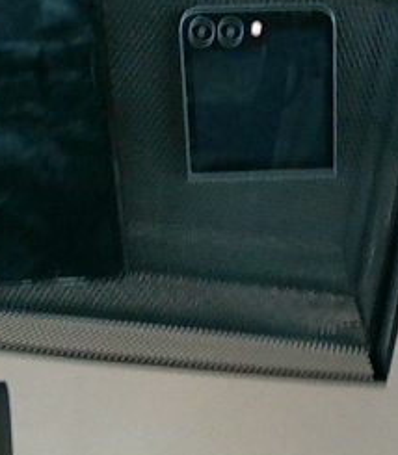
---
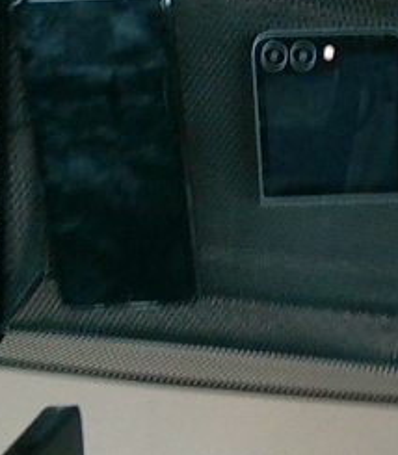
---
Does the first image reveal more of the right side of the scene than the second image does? Yes.
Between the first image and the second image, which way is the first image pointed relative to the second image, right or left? Right.
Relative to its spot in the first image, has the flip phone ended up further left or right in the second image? Right.
